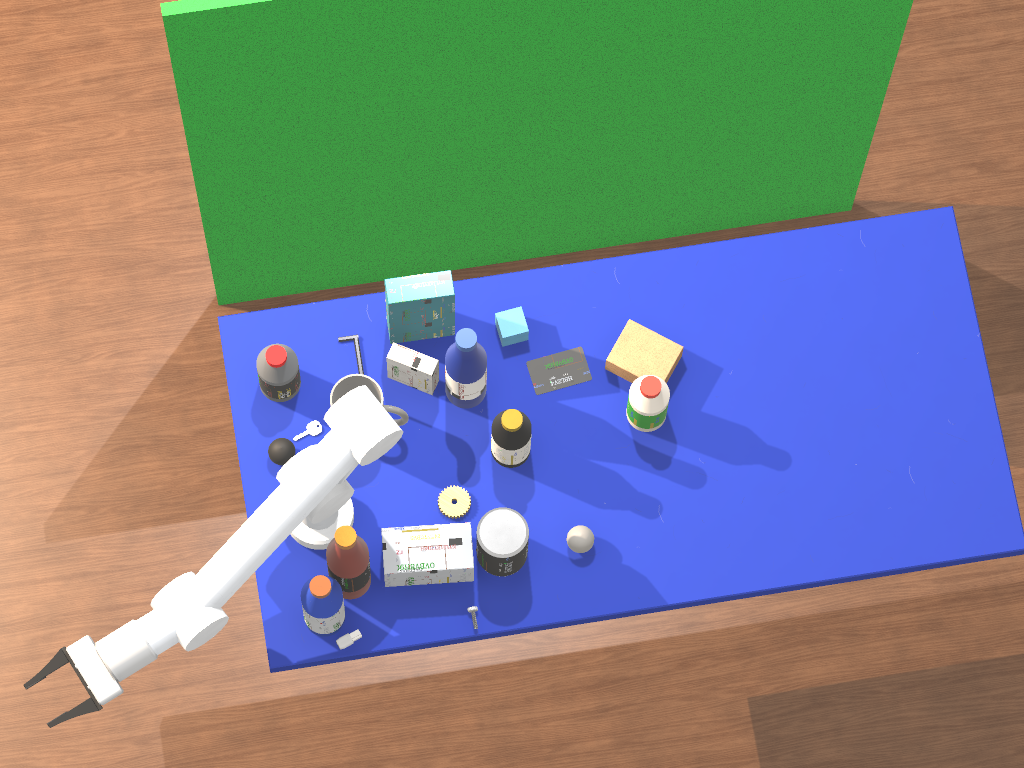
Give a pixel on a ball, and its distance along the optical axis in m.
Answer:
[580, 539], 5.060 m

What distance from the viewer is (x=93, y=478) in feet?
19.892

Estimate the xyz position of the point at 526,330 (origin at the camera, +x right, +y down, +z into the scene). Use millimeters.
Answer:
(21, -78, 5156)

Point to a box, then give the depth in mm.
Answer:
(643, 354), 5144 mm

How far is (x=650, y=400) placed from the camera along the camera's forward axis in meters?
5.052

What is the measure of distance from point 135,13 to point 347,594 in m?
1.670

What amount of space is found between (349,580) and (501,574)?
23.5cm

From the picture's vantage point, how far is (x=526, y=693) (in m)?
5.957

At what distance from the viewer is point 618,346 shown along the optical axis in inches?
202.66

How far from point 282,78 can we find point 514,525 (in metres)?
0.791

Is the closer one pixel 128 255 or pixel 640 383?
pixel 640 383

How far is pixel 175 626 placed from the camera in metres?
4.907

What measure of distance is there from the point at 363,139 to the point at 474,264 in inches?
26.61

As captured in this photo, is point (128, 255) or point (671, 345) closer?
point (671, 345)

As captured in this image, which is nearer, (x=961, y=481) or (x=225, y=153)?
(x=961, y=481)

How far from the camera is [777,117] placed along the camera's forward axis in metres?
5.753

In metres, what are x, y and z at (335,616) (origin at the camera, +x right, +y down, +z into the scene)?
(-0.248, 0.327, 4.966)

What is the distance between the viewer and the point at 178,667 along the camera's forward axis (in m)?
5.962

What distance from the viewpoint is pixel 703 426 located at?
16.916 ft
